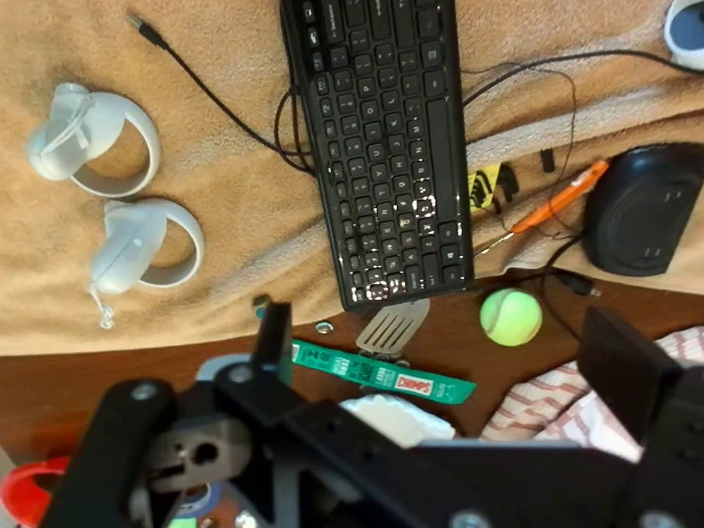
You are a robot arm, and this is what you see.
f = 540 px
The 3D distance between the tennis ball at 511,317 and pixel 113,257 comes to 15.7 inches.
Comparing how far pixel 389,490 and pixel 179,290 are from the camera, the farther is pixel 179,290.
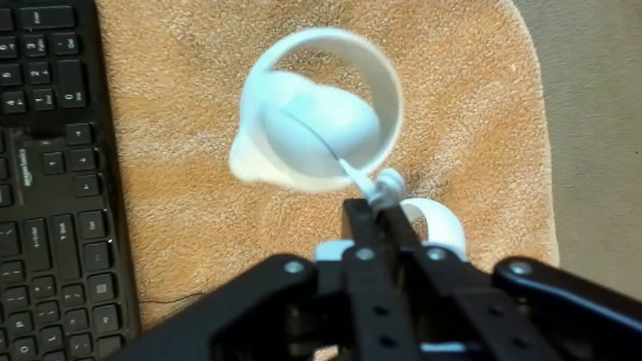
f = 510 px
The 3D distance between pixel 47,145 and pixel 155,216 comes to 3.7 inches.
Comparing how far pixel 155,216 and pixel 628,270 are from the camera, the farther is pixel 628,270.
